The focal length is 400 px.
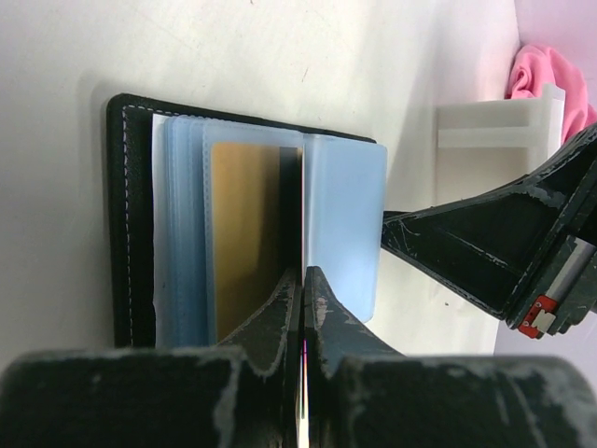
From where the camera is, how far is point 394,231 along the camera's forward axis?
0.221m

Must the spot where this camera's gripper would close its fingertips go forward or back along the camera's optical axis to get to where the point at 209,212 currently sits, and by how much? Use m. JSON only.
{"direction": "back", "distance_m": 0.026}

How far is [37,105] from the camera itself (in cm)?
9.5

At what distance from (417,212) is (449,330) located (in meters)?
0.241

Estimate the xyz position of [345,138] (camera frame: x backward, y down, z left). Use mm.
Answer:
(-188, -40, -22)

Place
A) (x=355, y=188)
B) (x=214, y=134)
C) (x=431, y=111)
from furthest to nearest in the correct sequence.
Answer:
(x=431, y=111) → (x=355, y=188) → (x=214, y=134)

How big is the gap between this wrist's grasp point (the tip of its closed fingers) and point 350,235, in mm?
55

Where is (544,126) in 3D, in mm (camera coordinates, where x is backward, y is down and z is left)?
(-270, -67, -168)

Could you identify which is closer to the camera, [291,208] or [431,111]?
[291,208]

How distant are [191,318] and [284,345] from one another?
0.055 metres

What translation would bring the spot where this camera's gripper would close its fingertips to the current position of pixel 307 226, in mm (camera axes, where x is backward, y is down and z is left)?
(-21, -18, -2)

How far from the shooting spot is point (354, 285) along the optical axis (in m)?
0.206

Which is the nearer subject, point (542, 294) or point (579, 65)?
point (542, 294)

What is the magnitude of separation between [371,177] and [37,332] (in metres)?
0.157

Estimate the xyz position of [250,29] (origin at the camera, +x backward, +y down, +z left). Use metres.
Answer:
(-0.147, -0.071, 0.017)

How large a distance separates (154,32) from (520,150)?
0.254 m

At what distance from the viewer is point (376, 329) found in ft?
0.864

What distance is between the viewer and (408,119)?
0.272 metres

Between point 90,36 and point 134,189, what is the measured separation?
4.0 centimetres

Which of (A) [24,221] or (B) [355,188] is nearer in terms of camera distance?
(A) [24,221]

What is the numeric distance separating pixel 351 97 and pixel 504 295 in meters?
0.125

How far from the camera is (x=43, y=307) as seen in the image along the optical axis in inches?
3.94

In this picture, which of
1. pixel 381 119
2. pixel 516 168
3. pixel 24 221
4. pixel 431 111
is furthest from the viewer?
pixel 431 111

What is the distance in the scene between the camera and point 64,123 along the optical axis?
0.329 feet

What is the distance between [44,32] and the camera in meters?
0.095

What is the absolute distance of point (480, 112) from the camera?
0.293 meters

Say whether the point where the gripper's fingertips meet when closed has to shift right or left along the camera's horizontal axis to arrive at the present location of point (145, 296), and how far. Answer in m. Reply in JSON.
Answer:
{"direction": "left", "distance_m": 0.046}
